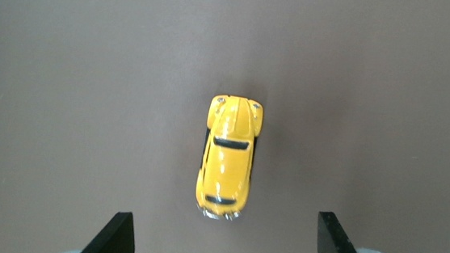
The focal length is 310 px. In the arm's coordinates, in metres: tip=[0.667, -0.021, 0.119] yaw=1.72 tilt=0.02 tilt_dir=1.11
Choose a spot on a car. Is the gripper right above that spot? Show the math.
Car: at (227, 156)
Spot straight below the gripper: (232, 164)
Gap right in the image ≈ -0.004 m
Gap up in the image ≈ 0.008 m
Image right, in the arm's axes = (cos(yaw), sin(yaw)) = (cos(1.72), sin(1.72)) = (-0.149, 0.989)
Image up, in the arm's axes = (-sin(yaw), cos(yaw)) = (-0.989, -0.149)
Move = gap right × image right + gap up × image up = -0.004 × (-0.149, 0.989) + 0.008 × (-0.989, -0.149) = (-0.007, -0.005) m
Target = tip + move = (0.667, -0.021) + (-0.007, -0.005) = (0.660, -0.026) m
Distance to move = √((-0.007)² + (-0.005)²) = 0.009 m
Lined up (within 0.02 m)? 0.009 < 0.02, so yes
